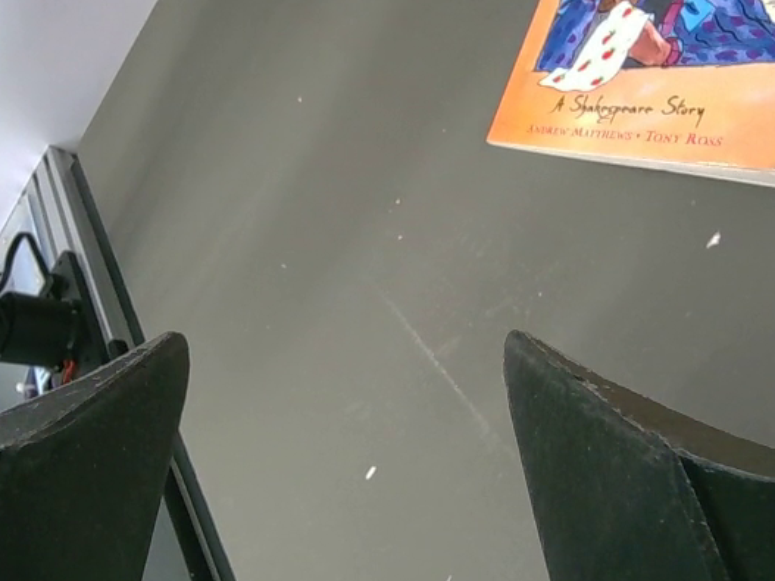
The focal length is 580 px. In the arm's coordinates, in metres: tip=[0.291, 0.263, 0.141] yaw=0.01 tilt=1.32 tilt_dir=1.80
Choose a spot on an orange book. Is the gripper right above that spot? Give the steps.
Orange book: pixel (675, 49)
Where the gripper would land: (541, 399)
Offset right in the picture ≈ 0.078 m
Offset up in the picture ≈ 0.128 m
Picture right, in the arm's axes = (cos(yaw), sin(yaw)) = (cos(0.01), sin(0.01)) = (1.000, 0.010)
Picture up, in the arm's axes = (-sin(yaw), cos(yaw)) = (-0.010, 1.000)
Move = offset right * picture right + offset up * picture up = 0.078 * (1.000, 0.010) + 0.128 * (-0.010, 1.000) = (0.077, 0.129) m
Target = tip + move = (0.291, 0.263) + (0.077, 0.129) = (0.368, 0.392) m
Distance to move = sqrt(0.077^2 + 0.129^2) = 0.150 m
Lined up (within 0.02 m)? 0.150 >= 0.02, so no
